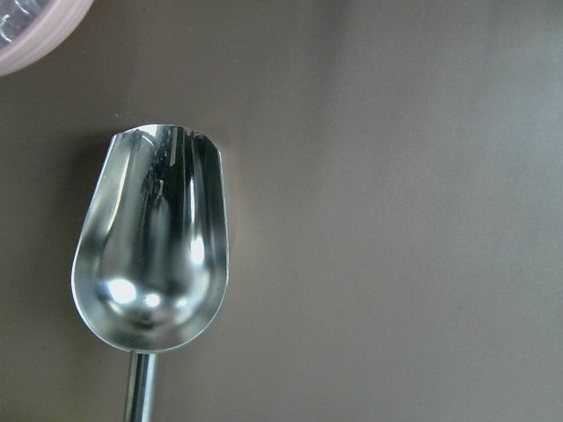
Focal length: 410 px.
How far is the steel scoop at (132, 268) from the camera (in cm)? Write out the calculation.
True size ≈ 9.7 cm
Opposite edges: (74, 254), (225, 292)
Size in the image = √((225 - 74)² + (292 - 254)²) = 156 px
Distance from the camera = focal length · true size / size in the image = 410 · 9.7 / 156 = 25.5 cm
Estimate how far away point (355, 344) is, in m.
0.321
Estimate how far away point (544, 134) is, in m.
0.299
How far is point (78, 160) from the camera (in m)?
0.282
